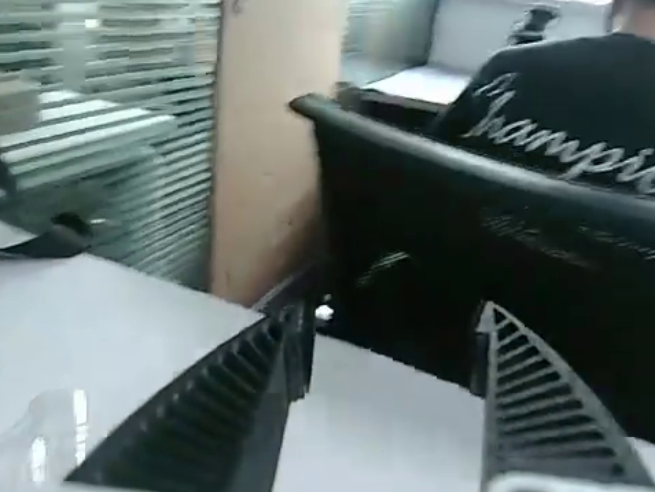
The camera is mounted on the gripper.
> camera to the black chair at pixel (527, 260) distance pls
50.5cm.
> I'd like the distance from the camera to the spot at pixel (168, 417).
9.5cm.
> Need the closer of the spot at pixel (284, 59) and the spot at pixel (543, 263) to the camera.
The spot at pixel (543, 263).
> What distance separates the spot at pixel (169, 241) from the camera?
115.3cm.
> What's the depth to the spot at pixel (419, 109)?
140.1cm.
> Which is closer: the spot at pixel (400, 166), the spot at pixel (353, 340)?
The spot at pixel (400, 166).
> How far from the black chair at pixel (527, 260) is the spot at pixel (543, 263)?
1.2cm.
